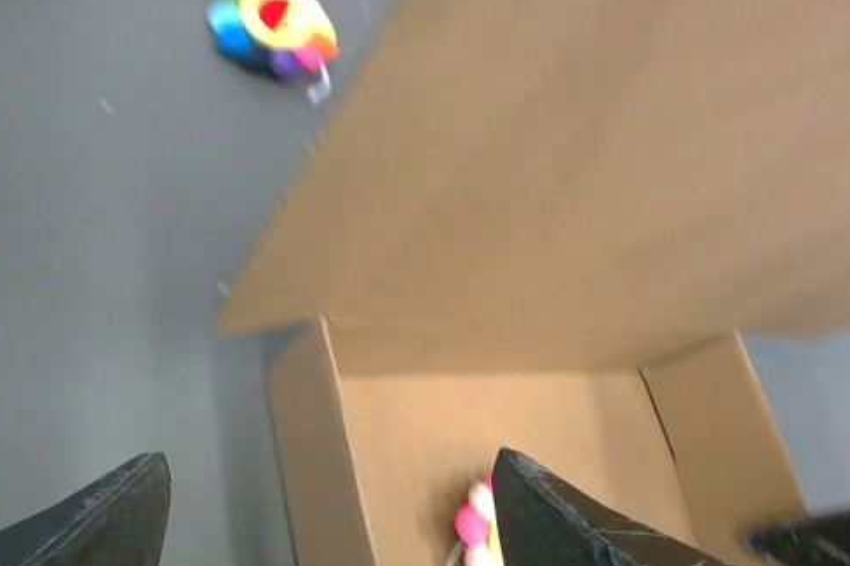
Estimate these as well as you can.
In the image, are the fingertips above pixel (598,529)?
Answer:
Yep
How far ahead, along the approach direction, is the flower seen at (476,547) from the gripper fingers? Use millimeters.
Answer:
60 millimeters
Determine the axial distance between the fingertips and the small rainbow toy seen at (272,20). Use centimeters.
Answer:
31 centimeters
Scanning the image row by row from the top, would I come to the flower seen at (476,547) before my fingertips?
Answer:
Nope
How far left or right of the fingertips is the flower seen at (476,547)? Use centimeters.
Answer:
7 centimeters right
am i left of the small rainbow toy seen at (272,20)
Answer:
Nope
